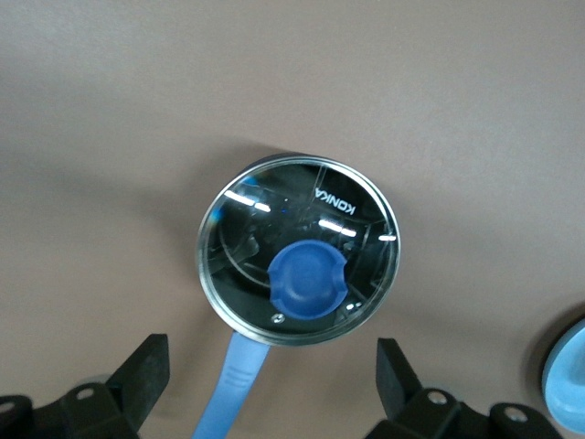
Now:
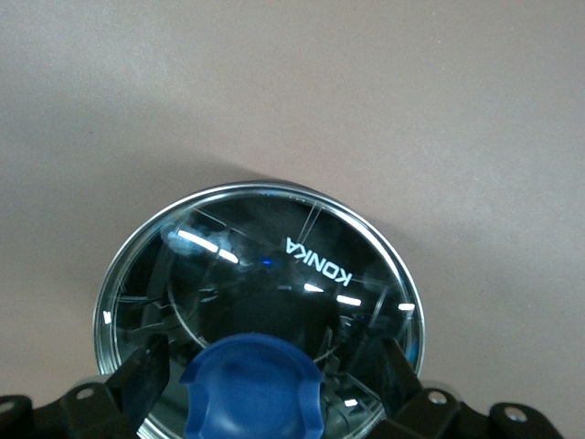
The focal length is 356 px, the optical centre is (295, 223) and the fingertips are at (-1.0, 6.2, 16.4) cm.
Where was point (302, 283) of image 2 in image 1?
[317, 222]
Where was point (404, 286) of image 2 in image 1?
[386, 216]
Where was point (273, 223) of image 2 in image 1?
[292, 183]
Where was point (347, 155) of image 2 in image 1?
[340, 131]
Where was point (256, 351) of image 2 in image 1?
[308, 250]
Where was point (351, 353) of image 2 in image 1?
[350, 270]
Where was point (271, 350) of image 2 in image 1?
[317, 248]
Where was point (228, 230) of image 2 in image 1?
[262, 189]
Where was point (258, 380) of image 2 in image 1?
[308, 267]
